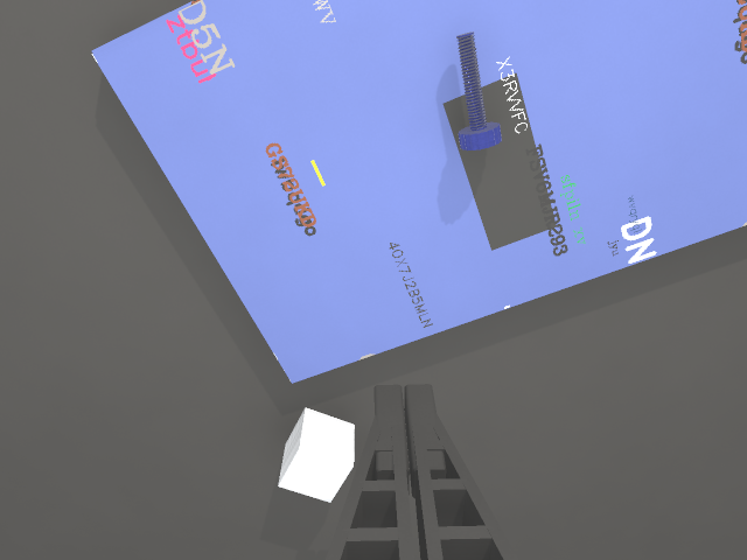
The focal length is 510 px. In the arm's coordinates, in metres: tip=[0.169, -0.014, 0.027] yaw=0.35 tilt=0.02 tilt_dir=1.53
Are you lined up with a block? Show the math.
Block: pixel (318, 455)
Spot straight below the gripper: (394, 321)
Gap right in the picture ≈ -0.036 m
Gap up in the picture ≈ -0.061 m
Picture right, in the arm's axes = (cos(yaw), sin(yaw)) = (cos(0.35), sin(0.35)) = (0.939, 0.343)
Picture up, in the arm's axes = (-sin(yaw), cos(yaw)) = (-0.343, 0.939)
Move = gap right × picture right + gap up × picture up = -0.036 × (0.939, 0.343) + (-0.061) × (-0.343, 0.939) = (-0.013, -0.070) m
Goal = tip + move = (0.169, -0.014) + (-0.013, -0.070) = (0.156, -0.084) m
Length of the move = √((-0.013)² + (-0.070)²) = 0.071 m
Lined up (within 0.02 m)? 0.071 ≥ 0.02, so no
